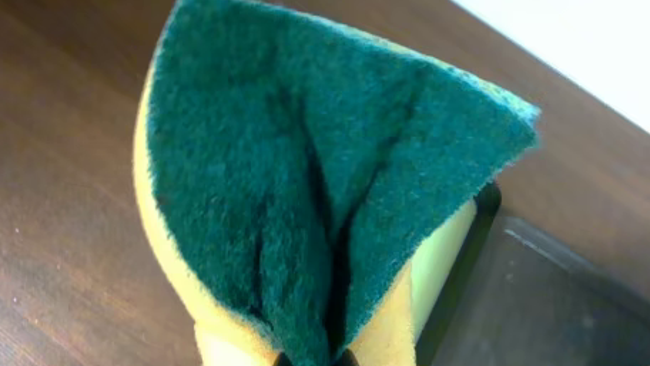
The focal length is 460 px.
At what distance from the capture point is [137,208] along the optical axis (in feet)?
1.473

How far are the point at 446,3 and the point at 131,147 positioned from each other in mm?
488

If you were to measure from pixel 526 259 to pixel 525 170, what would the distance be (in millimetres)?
122

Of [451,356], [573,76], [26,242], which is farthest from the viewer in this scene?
[573,76]

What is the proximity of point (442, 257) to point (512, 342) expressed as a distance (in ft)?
0.376

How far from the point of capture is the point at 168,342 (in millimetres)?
403

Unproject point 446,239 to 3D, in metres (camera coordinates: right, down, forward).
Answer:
(0.135, 0.064, 0.511)

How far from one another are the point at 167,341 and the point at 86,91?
0.904 ft

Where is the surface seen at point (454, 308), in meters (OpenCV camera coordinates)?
(0.131, 0.128, 0.465)

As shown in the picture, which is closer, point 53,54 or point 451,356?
point 451,356

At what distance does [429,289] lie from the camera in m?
0.481

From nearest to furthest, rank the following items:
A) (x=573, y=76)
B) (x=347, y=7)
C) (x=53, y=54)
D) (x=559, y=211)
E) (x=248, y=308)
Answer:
1. (x=248, y=308)
2. (x=53, y=54)
3. (x=559, y=211)
4. (x=347, y=7)
5. (x=573, y=76)

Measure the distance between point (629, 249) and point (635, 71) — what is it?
0.796 feet

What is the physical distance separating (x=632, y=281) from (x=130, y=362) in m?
0.567

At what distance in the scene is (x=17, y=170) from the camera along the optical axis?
0.437 metres

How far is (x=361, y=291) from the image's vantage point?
0.092 m

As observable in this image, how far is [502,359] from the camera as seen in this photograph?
0.468 meters

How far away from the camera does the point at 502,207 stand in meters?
0.554

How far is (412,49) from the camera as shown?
63.4cm

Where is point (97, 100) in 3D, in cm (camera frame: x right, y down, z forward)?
(-23.9, -8.7, 48.8)

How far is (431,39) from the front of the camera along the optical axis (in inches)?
25.61

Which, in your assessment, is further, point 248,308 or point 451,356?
point 451,356
